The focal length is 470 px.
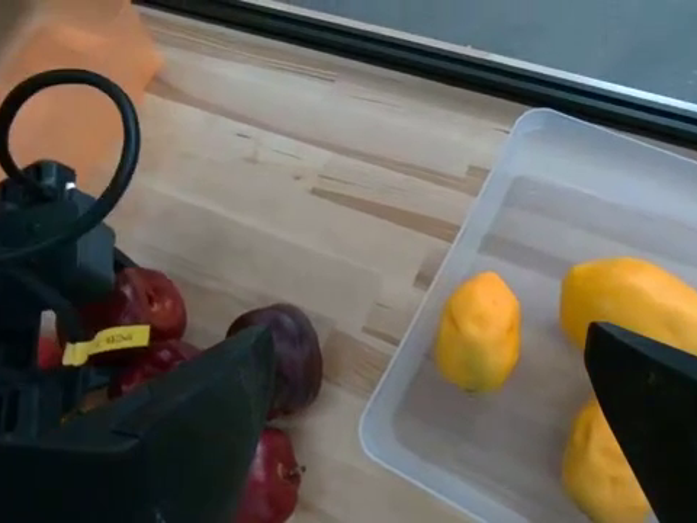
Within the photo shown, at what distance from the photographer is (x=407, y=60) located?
0.416 meters

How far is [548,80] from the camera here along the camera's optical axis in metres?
0.380

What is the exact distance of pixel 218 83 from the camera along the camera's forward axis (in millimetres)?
466

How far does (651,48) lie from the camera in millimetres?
1387

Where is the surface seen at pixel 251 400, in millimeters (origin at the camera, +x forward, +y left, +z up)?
(92, 18, -27)

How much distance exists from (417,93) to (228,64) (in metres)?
0.191

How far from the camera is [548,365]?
319mm

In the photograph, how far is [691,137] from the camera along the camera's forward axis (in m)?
0.343

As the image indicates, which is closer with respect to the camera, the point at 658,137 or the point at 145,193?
the point at 658,137

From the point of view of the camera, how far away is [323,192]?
1.323ft

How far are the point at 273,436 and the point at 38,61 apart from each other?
47.5 cm

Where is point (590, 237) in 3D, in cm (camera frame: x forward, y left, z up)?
(34.2, -18.5, 1.8)

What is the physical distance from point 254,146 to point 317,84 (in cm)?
8.2

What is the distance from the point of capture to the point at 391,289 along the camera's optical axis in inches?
14.26

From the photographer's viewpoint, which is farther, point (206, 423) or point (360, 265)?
point (360, 265)

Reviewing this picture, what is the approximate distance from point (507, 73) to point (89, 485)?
1.379 ft

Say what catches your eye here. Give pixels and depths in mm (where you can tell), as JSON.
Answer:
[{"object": "black frame rail", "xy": [501, 70], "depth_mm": 394}, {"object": "clear tray", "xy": [620, 138]}]

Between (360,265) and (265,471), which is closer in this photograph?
(265,471)
